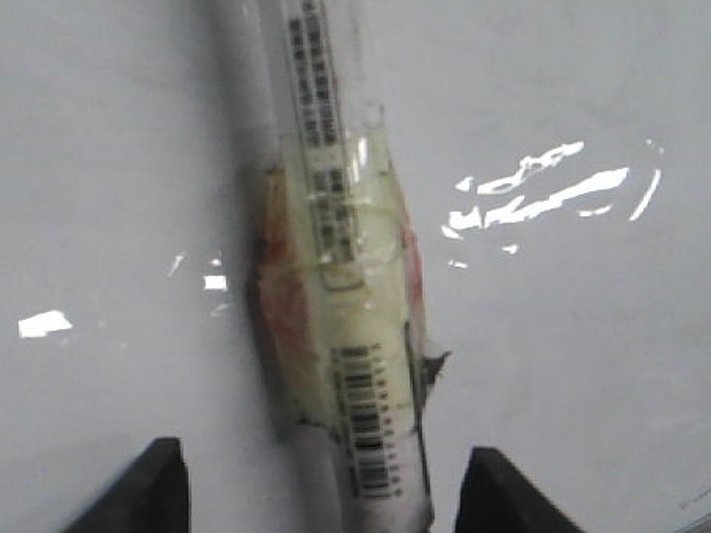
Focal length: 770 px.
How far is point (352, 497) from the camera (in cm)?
12.2
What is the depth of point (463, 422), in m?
0.156
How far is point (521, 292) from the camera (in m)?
0.159
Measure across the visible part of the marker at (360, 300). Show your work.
Actual size ≈ 2.6 cm
Endpoints: (268, 320), (421, 287)
Size in pixels = √((421 − 268)² + (320 − 287)²) = 157 px
